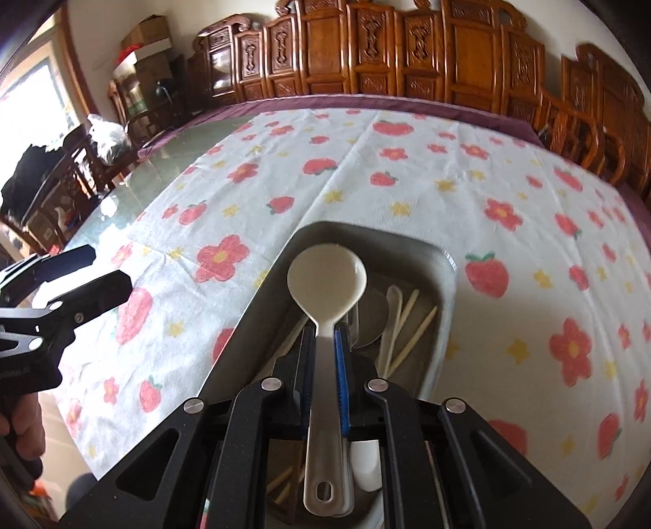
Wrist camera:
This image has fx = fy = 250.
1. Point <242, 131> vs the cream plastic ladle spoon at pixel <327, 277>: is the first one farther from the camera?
Yes
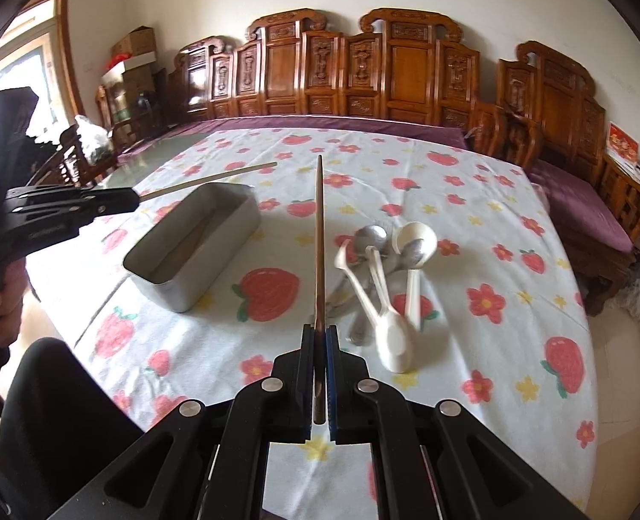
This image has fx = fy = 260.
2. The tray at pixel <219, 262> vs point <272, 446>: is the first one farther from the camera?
Yes
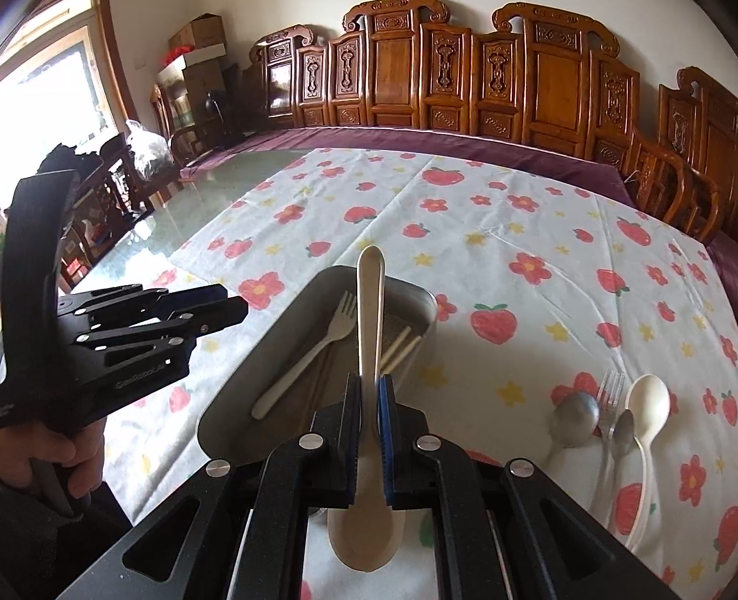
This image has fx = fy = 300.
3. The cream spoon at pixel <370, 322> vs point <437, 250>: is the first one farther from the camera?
No
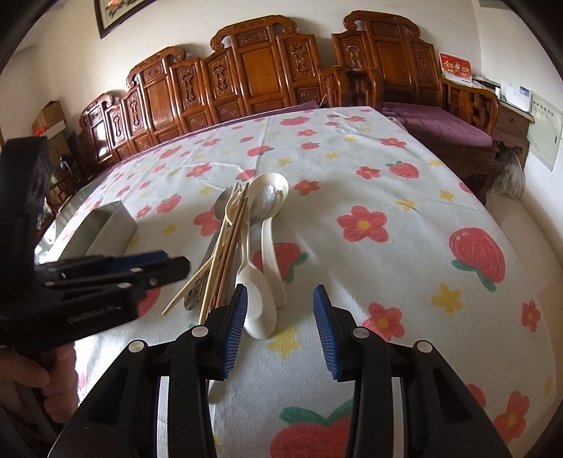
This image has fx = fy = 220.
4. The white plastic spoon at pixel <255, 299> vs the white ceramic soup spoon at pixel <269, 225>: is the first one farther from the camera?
No
